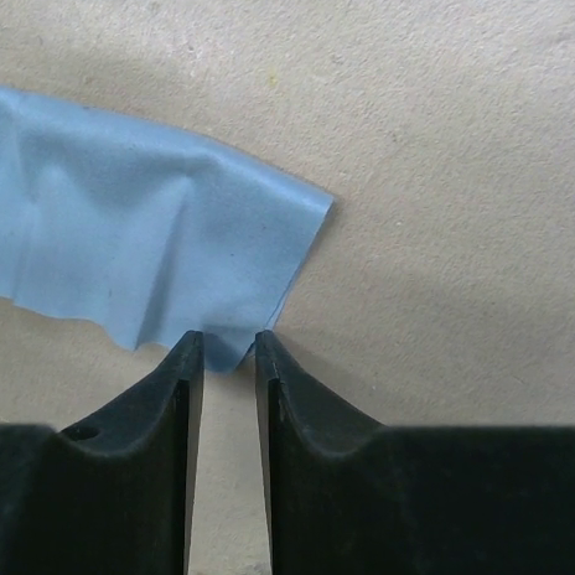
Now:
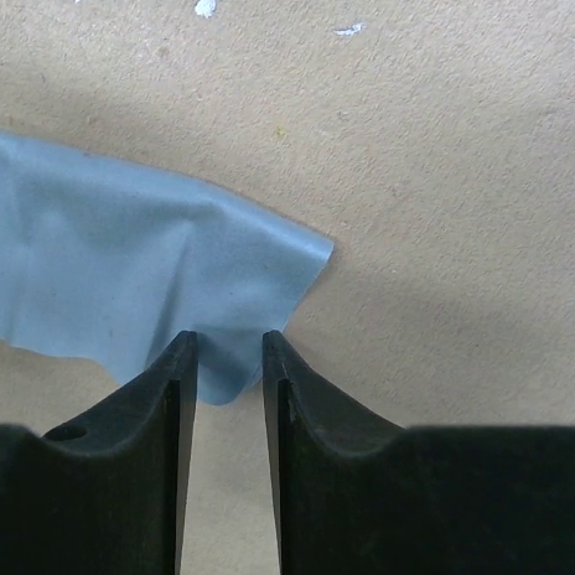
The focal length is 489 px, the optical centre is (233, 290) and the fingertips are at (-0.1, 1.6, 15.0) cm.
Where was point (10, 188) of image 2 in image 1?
[14, 144]
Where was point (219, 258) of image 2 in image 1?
[218, 215]
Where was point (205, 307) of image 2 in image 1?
[204, 270]
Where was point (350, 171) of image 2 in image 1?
[346, 117]
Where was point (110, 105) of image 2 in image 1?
[105, 64]
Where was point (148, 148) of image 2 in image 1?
[142, 105]
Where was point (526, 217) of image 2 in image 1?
[541, 158]
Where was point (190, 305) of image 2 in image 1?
[189, 267]
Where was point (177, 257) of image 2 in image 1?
[175, 214]
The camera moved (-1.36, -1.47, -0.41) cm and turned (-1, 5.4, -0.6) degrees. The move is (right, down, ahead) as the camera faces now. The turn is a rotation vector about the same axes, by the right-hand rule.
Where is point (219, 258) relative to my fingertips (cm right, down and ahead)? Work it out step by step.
Same point in image 1: (218, 215)
Lens distortion: small
Without the rotation = (218, 215) rotated by (1, -5.4, 0.6) degrees = (172, 205)
Shift in y = 205 - 258 = -53 px
Pixels from centre = 205 - 290 = -85 px
Depth = (focal length · move down - pixels from centre · move ahead) / shift = (489 · (-1.47) - (-85) · (-0.41)) / (-53) = (-718.83 - 34.85) / (-53) = -753.68 / (-53) = 14.2 cm
Right of the camera = (x - centre x) · depth / focal length = (219 - 233) · 14.2 / 489 = -0.4 cm
Down from the camera = (y - centre y) · depth / focal length = (258 - 290) · 14.2 / 489 = -0.9 cm
Offset = (right, down, depth) - fingertips = (-0.4, -0.9, 14.2) - (-0.1, 1.6, 15.0) = (-0.3, -2.5, -0.8) cm
Between the fingers? no
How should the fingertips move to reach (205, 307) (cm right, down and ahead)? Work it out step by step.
Same point in image 1: (204, 270)
Lens distortion: small
Without the rotation = (204, 270) rotated by (1, -5.4, 0.6) degrees = (158, 261)
Shift in x = 158 - 205 = -47 px
Pixels from centre = 158 - 233 = -75 px
Depth = (focal length · move right - pixels from centre · move ahead) / shift = (489 · (-1.36) - (-75) · (-0.41)) / (-47) = (-665.04 - 30.75) / (-47) = -695.79 / (-47) = 14.8 cm
Right of the camera = (x - centre x) · depth / focal length = (205 - 233) · 14.8 / 489 = -0.8 cm
Down from the camera = (y - centre y) · depth / focal length = (307 - 290) · 14.8 / 489 = 0.5 cm
Offset = (right, down, depth) - fingertips = (-0.8, 0.5, 14.8) - (-0.1, 1.6, 15.0) = (-0.7, -1.1, -0.2) cm
Between the fingers? maybe
